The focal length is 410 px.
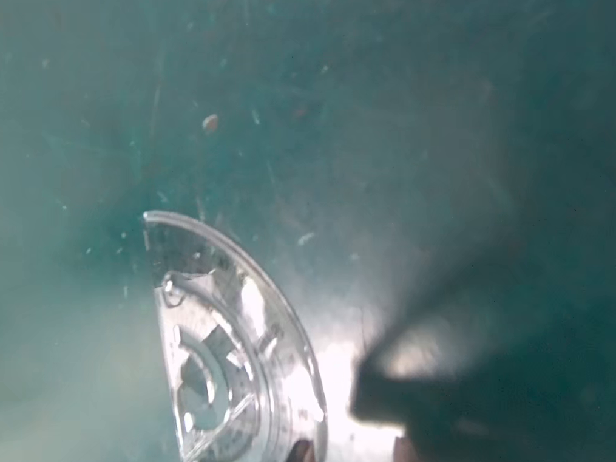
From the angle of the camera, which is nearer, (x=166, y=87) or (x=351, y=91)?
(x=351, y=91)

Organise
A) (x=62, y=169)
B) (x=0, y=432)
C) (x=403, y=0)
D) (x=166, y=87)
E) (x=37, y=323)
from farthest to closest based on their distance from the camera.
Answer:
(x=0, y=432) → (x=37, y=323) → (x=62, y=169) → (x=166, y=87) → (x=403, y=0)

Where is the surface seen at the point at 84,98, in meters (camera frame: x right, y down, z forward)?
(-0.068, -0.038, 0.132)

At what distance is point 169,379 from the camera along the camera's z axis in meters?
0.140

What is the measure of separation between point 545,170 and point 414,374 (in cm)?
5.1

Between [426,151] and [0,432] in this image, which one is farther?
[0,432]

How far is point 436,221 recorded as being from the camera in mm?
85

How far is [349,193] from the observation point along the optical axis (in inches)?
3.69

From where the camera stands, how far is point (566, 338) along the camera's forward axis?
0.252 ft

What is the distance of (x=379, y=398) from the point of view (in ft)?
0.332

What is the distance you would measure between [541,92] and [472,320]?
4.4 centimetres

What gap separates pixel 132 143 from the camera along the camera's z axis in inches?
4.93

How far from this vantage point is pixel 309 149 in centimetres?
9.7

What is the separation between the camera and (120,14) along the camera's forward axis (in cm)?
11.7

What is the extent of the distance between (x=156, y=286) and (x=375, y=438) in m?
0.079

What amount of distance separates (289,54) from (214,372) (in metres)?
0.089

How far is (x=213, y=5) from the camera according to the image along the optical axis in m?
0.102

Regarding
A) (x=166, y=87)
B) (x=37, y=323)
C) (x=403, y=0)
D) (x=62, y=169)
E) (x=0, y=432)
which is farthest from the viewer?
(x=0, y=432)

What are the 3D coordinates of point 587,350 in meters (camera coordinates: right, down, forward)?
(0.055, 0.022, 0.075)

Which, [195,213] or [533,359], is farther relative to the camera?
[195,213]

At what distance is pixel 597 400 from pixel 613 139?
47mm

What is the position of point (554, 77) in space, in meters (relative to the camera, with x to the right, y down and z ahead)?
(0.044, -0.026, 0.070)

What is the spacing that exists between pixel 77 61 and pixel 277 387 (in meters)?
0.108
